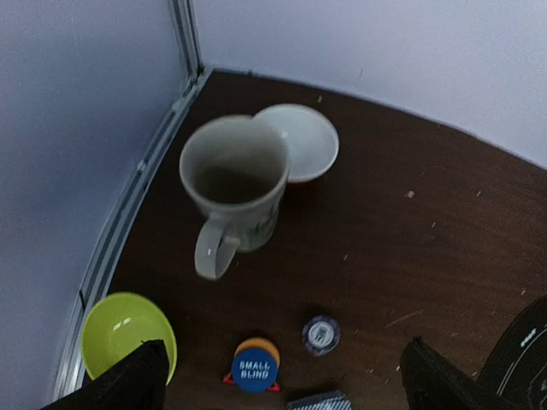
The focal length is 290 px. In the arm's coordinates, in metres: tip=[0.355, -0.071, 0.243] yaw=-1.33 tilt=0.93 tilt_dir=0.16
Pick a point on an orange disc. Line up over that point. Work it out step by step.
Orange disc: at (255, 342)
Going straight down, the gripper lands at: (267, 357)
Gap right in the image ≈ -0.012 m
Gap up in the image ≈ 0.016 m
Image right, in the arm's axes = (cos(yaw), sin(yaw)) = (cos(-1.33), sin(-1.33)) = (0.238, -0.971)
Image up, in the arm's axes = (-sin(yaw), cos(yaw)) = (0.971, 0.238)
Move = gap right · image right + gap up · image up = -0.012 · (0.238, -0.971) + 0.016 · (0.971, 0.238) = (0.013, 0.015) m
Goal = tip + move = (0.355, -0.071) + (0.013, 0.015) = (0.368, -0.056) m
Length of the move = √(0.013² + 0.015²) = 0.01985 m
Lined up before moving (within 0.02 m)? 0.01985 < 0.02, so yes
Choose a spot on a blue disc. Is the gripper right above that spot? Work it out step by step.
Blue disc: at (253, 366)
Going straight down, the gripper lands at: (267, 357)
Gap right in the image ≈ -0.014 m
Gap up in the image ≈ -0.011 m
Image right, in the arm's axes = (cos(yaw), sin(yaw)) = (cos(-1.33), sin(-1.33)) = (0.238, -0.971)
Image up, in the arm's axes = (-sin(yaw), cos(yaw)) = (0.971, 0.238)
Move = gap right · image right + gap up · image up = -0.014 · (0.238, -0.971) + (-0.011) · (0.971, 0.238) = (-0.014, 0.011) m
Goal = tip + move = (0.355, -0.071) + (-0.014, 0.011) = (0.341, -0.060) m
Length of the move = √((-0.014)² + 0.011²) = 0.018 m
Lined up (within 0.02 m)? 0.018 < 0.02, so yes
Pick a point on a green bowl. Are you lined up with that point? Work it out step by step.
Green bowl: at (124, 320)
Going straight down, the gripper lands at: (267, 357)
Gap right in the image ≈ -0.164 m
Gap up in the image ≈ 0.026 m
Image right, in the arm's axes = (cos(yaw), sin(yaw)) = (cos(-1.33), sin(-1.33)) = (0.238, -0.971)
Image up, in the arm's axes = (-sin(yaw), cos(yaw)) = (0.971, 0.238)
Move = gap right · image right + gap up · image up = -0.164 · (0.238, -0.971) + 0.026 · (0.971, 0.238) = (-0.014, 0.165) m
Goal = tip + move = (0.355, -0.071) + (-0.014, 0.165) = (0.341, 0.094) m
Length of the move = √((-0.014)² + 0.165²) = 0.166 m
Lined up (within 0.02 m)? 0.166 ≥ 0.02, so no
